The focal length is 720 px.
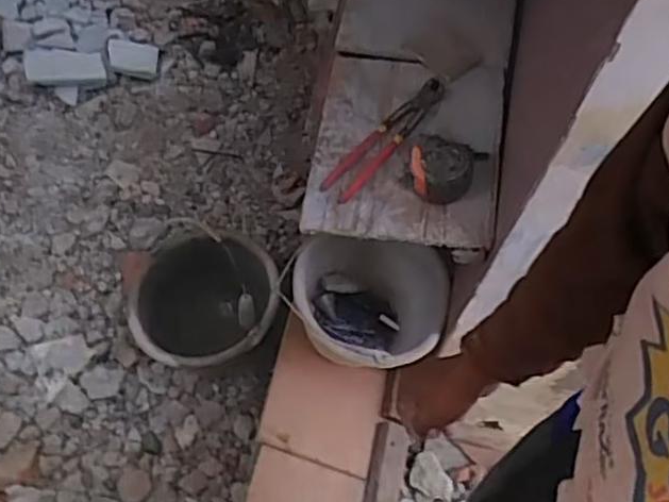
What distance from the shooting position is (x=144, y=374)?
1533 millimetres

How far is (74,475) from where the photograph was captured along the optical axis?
56.27 inches

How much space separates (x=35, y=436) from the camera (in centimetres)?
146.8

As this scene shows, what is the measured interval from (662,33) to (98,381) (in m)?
1.30

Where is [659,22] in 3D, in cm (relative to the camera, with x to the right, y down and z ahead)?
(25.0, -17.5, 56.2)

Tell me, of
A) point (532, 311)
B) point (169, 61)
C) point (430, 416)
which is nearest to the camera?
point (532, 311)

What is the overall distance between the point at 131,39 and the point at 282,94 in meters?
0.48

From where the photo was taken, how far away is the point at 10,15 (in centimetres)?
202.3

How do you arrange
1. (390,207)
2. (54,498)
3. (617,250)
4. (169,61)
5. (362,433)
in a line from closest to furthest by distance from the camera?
(617,250) → (390,207) → (362,433) → (54,498) → (169,61)

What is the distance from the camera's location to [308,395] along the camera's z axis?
1222 mm

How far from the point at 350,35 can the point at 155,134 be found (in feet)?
3.02

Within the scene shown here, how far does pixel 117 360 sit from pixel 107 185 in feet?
1.66

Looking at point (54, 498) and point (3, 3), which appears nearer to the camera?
point (54, 498)

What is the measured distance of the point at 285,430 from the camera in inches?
46.33

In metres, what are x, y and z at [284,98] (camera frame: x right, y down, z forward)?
(-0.140, -0.426, 2.009)

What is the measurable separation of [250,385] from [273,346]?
0.329ft

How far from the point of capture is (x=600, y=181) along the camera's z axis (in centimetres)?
46.6

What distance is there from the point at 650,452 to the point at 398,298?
3.111 ft

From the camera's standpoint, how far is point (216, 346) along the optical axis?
169.1cm

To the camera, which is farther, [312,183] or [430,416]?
[312,183]

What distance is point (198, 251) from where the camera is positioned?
1.49 m

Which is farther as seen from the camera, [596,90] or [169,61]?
[169,61]

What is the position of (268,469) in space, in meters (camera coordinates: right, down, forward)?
(-0.105, 0.346, 1.137)
